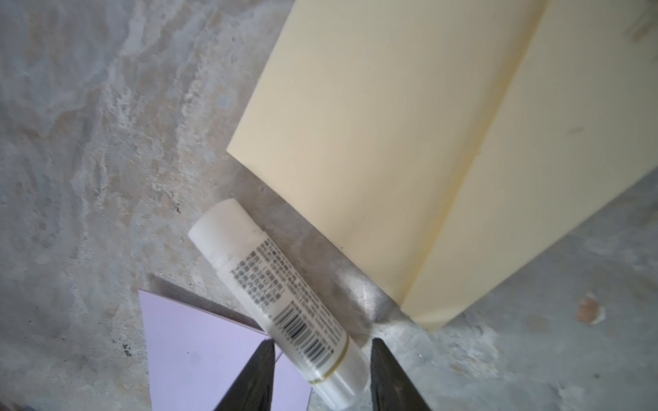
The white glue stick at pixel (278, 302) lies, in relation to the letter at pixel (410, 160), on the left side of it in the image.
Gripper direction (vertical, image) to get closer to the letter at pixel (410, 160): up.
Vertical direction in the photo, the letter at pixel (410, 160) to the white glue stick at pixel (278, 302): down.
